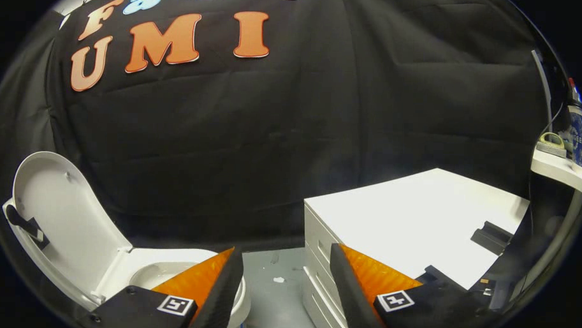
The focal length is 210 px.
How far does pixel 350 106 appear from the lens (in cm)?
105.6

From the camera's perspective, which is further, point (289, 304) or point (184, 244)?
point (184, 244)

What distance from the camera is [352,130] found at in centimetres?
109.3

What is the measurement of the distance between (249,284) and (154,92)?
1068mm

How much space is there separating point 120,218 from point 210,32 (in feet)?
4.294

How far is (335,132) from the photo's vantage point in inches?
42.52

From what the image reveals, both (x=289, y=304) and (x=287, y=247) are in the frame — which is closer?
(x=289, y=304)

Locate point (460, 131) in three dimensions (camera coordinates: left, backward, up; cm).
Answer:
(-69.2, -63.1, 15.7)

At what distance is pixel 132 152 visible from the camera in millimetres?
830

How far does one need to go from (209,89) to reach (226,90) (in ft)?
0.271

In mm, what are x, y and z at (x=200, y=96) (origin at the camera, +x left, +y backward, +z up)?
(419, -862, 366)

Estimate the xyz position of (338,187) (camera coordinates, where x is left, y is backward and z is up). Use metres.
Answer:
(-0.273, -1.161, -0.155)

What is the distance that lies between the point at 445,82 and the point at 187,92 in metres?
1.158

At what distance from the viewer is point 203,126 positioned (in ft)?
2.968

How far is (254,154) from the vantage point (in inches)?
39.84

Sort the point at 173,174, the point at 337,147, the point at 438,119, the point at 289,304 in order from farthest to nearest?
the point at 337,147 > the point at 173,174 > the point at 438,119 > the point at 289,304

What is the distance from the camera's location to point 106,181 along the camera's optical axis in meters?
0.826

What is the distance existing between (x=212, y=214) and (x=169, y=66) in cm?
90.0

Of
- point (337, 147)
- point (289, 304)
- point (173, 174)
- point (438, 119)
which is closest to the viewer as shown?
point (289, 304)

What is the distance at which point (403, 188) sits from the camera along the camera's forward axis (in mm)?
483

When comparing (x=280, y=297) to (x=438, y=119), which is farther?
(x=438, y=119)

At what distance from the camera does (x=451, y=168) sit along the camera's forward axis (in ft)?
2.282

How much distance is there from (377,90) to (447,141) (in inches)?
18.25
